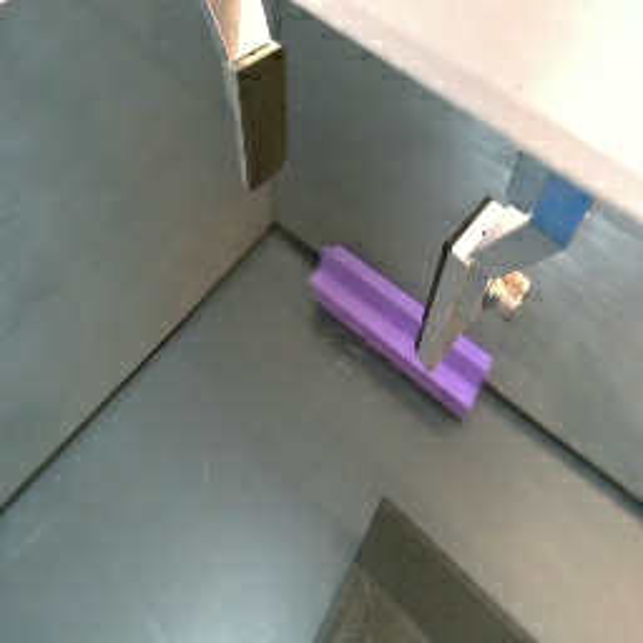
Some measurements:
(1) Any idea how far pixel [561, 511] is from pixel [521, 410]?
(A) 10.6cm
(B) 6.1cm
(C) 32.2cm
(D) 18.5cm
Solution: (B) 6.1cm
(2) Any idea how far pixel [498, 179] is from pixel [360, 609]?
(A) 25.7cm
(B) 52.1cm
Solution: (A) 25.7cm
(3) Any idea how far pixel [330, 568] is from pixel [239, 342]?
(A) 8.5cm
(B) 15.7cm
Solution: (B) 15.7cm
